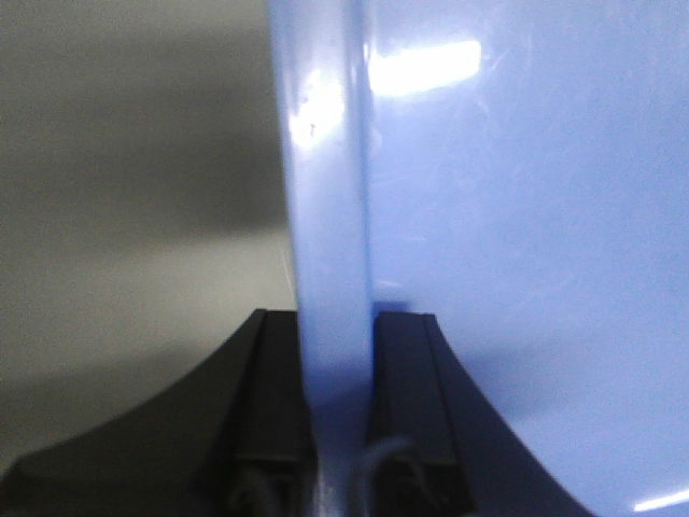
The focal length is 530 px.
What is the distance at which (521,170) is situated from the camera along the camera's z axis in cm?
13.1

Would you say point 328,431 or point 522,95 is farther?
point 522,95

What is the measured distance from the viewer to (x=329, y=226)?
0.267 ft

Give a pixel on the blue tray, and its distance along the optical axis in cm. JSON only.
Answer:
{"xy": [517, 215], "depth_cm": 13.5}

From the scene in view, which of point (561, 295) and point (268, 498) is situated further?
point (561, 295)

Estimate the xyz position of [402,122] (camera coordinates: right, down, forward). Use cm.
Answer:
(1.7, -2.7, 12.7)

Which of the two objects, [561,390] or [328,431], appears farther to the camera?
[561,390]

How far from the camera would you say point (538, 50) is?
0.125m

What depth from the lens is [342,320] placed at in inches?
3.40

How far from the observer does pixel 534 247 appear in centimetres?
13.8

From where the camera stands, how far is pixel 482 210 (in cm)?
13.4

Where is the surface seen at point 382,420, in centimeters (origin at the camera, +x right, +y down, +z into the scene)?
(0.7, 2.7, 7.8)

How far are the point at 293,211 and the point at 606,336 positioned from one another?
0.373ft

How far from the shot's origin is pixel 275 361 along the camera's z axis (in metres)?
0.094

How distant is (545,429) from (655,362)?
3.8 centimetres

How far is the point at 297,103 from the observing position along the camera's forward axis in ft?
0.242

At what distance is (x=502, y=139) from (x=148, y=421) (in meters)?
0.099
